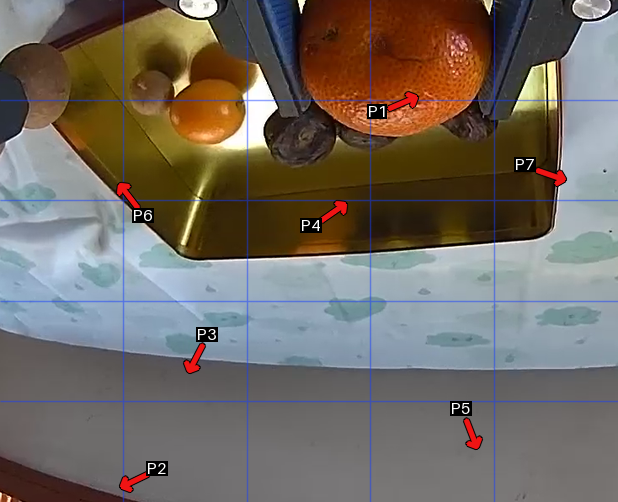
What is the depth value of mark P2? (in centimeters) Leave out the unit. 73.3
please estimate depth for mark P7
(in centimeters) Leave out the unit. 28.6
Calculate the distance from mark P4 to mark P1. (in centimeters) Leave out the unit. 22.3
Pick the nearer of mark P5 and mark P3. mark P5
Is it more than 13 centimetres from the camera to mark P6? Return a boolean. True
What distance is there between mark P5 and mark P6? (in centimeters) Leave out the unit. 57.2
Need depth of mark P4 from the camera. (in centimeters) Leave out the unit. 31.9
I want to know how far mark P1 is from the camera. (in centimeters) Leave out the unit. 9.6
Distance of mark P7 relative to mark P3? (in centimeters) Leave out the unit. 66.1
